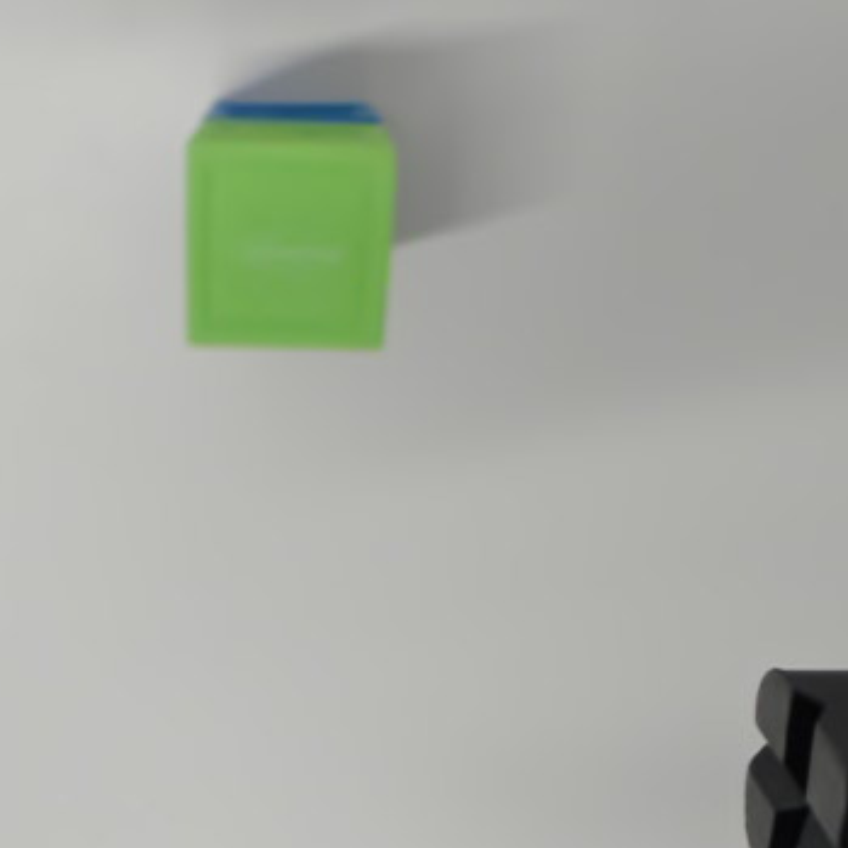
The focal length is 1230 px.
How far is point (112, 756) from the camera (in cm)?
49.0
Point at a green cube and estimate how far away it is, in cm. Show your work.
Position in the image: (290, 202)
Opposite edges: (188, 225), (392, 225)
Size in pixels = 392 − 188 = 204 px
Actual size ≈ 5.3 cm
Depth = focal length × actual size / size in pixels = 1230 × 5.3 / 204 = 32.0 cm
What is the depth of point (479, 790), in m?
0.493
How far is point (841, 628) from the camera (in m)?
0.470
